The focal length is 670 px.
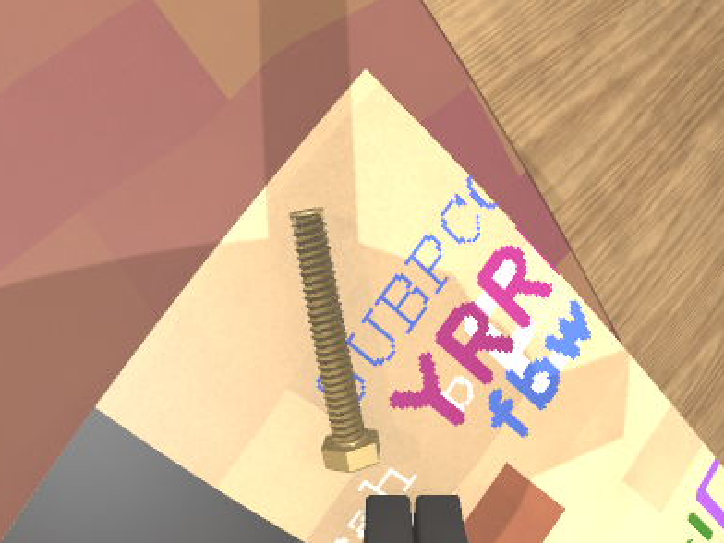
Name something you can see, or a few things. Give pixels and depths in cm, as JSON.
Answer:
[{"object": "bolt", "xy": [331, 349], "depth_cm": 10.8}]

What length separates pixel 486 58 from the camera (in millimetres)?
866

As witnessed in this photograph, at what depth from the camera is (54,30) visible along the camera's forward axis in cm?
9.3

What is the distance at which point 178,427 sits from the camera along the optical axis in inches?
4.16

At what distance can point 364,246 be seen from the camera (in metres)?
0.117

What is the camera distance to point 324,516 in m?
0.118

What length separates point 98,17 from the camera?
0.095 m

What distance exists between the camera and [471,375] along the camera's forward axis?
0.128 meters

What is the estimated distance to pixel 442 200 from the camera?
122 millimetres
